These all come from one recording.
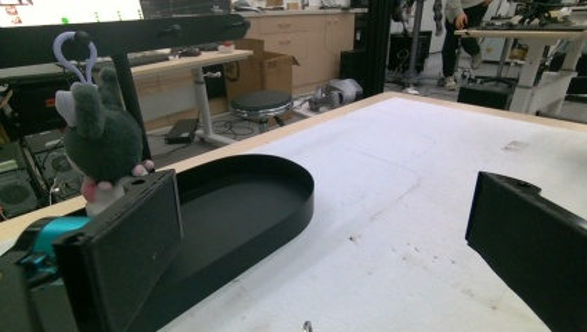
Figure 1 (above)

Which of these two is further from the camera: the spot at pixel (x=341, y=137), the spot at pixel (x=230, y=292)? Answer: the spot at pixel (x=341, y=137)
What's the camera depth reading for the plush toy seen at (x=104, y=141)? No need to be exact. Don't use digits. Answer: two hundred thirty-nine millimetres
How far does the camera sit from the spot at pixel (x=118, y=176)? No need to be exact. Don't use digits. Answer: two hundred fifty-four millimetres
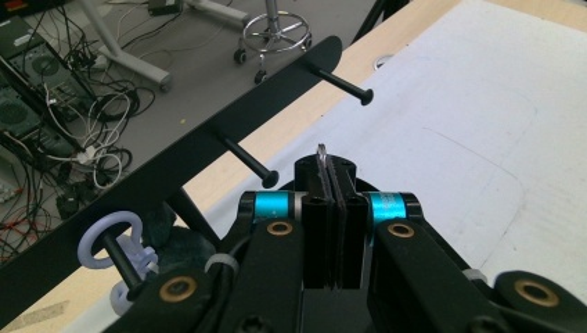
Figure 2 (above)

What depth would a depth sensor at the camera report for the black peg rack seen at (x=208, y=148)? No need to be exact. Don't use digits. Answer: one hundred forty-eight millimetres
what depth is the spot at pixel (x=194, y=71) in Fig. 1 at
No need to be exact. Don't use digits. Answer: one thousand eight hundred seventy-nine millimetres
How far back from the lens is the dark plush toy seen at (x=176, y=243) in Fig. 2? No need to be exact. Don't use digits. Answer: one hundred eighty-six millimetres
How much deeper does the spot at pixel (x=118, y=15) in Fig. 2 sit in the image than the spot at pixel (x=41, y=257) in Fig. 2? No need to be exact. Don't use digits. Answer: one thousand seven hundred ninety-three millimetres
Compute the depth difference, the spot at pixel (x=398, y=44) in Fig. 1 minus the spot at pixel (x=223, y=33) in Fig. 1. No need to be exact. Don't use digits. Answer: three thousand four hundred thirty-eight millimetres
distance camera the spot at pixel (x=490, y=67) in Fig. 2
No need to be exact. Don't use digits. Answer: four hundred thirty-three millimetres
